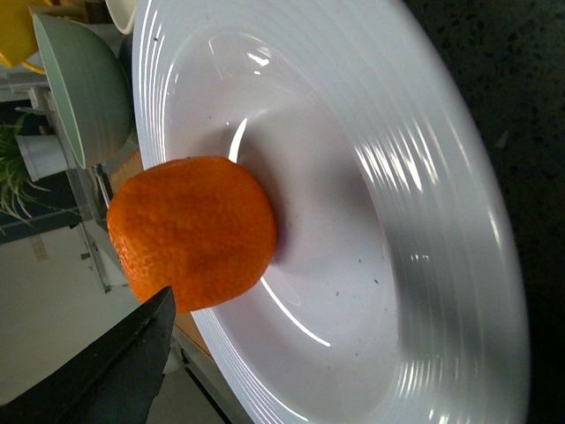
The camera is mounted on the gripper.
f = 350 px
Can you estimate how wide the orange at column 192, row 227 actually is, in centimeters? 7
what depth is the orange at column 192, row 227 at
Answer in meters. 0.13
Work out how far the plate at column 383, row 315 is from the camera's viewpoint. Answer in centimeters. 12
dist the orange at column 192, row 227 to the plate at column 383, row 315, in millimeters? 77
